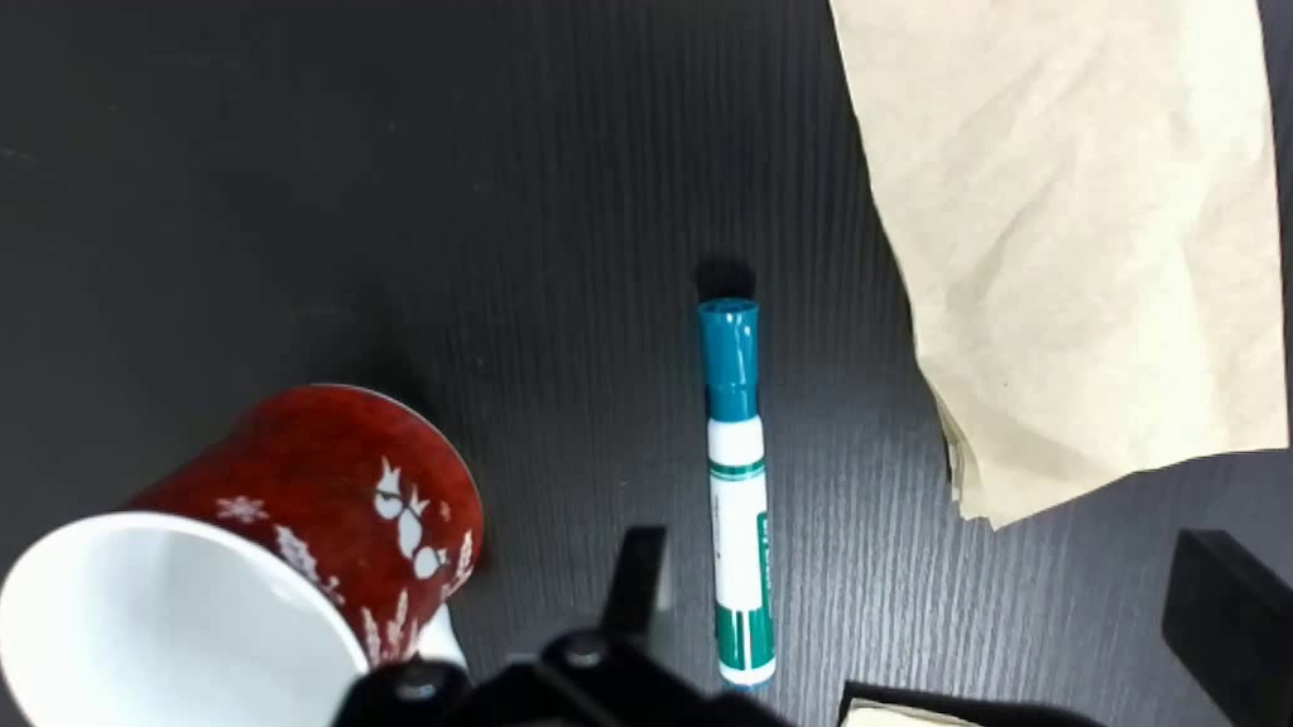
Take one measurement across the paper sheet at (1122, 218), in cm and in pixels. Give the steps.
Physical size ≈ 10.7 cm
Endpoints: (899, 268), (1275, 184)
Apparent size = √((1275 - 899)² + (268 - 184)²) = 385 px
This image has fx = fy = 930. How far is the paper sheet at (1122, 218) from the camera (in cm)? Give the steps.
Distance from the camera = focal length · physical size / apparent size = 930 · 10.7 / 385 = 25.8 cm
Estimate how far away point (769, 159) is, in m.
0.266
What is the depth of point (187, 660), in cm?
27.1
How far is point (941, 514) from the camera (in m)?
0.312
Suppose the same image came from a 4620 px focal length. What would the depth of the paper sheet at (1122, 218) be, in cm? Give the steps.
Distance from the camera = focal length · physical size / apparent size = 4620 · 10.7 / 385 = 128.4 cm
